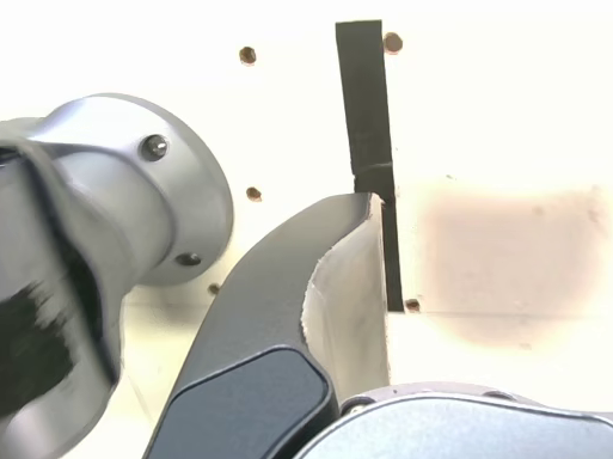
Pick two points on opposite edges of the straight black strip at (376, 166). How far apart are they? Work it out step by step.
Real size ≈ 1.9 cm
Edge pixels: (352, 168), (392, 165)
Size in pixels = √((392 - 352)² + (168 - 165)²) = 40 px
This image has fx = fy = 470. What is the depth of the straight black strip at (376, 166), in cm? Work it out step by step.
Distance = focal length · real size / size in pixels = 470 · 1.9 / 40 = 22.3 cm
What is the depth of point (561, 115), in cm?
19.8
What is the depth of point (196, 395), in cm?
6.9
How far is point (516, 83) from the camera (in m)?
0.194
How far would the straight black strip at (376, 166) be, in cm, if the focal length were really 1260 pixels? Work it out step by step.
Distance = focal length · real size / size in pixels = 1260 · 1.9 / 40 = 59.9 cm
